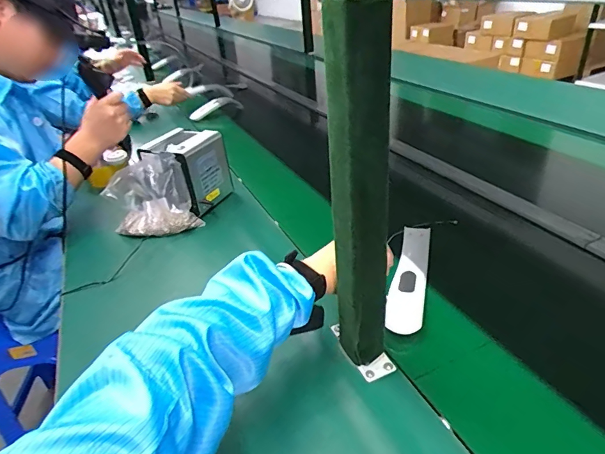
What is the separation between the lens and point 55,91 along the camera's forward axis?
109.4cm

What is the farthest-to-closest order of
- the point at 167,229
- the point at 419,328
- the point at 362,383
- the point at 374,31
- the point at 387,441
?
the point at 167,229 > the point at 419,328 > the point at 362,383 > the point at 387,441 > the point at 374,31

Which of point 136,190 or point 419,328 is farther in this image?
point 136,190

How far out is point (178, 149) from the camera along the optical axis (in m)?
0.835

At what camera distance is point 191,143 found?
0.838m

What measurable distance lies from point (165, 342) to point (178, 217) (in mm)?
499

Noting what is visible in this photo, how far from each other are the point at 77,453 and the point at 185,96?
145.1 centimetres

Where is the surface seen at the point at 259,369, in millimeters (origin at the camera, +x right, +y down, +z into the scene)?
(-41, 139, 407)

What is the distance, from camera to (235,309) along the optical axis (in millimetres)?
401

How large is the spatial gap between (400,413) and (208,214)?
567mm

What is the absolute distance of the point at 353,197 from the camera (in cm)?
40.0

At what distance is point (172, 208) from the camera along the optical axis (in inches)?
31.76

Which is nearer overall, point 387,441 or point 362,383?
point 387,441

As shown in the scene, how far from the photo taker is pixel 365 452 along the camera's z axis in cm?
42.4

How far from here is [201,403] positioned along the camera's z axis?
13.78 inches

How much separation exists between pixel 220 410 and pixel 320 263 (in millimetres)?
218

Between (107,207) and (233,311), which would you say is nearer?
(233,311)

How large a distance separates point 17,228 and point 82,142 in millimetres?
203

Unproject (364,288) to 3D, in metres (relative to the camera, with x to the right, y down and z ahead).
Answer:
(0.068, 0.067, 0.456)

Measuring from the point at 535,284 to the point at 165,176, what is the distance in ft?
2.204

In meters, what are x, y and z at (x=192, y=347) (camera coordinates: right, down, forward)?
(-0.093, 0.102, 0.352)

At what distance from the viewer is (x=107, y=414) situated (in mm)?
279

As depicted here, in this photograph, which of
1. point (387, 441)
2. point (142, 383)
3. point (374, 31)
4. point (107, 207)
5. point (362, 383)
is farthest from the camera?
point (107, 207)
